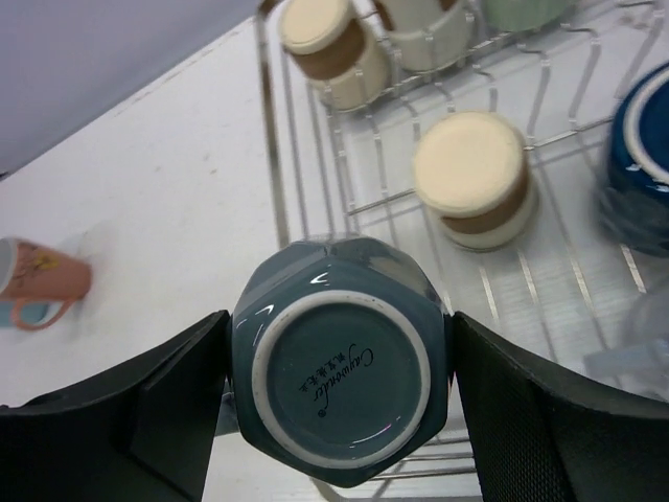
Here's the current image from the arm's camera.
Range to the cream mug seen at x=476, y=178? A rough figure will do. -> Relative to the camera, the cream mug seen at x=476, y=178 sits at a depth of 0.23 meters.
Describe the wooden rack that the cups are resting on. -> The rack isn't wooden; it is made of thin metal wire.
Now find how far the dark blue mug seen at x=639, y=156 is from the cream mug seen at x=476, y=178. A rough figure will do. -> The dark blue mug seen at x=639, y=156 lies at a distance from the cream mug seen at x=476, y=178 of about 0.08 meters.
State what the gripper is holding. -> The gripper is holding a dark grey-blue cup with its base facing the camera.
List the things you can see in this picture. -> A black gripper, a dark grey-blue cup, a wire rack, cream and brown cups, a dark blue cup, a pale green item, a pinkish mug and a white surface are in view.
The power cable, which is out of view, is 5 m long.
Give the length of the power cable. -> 5 m
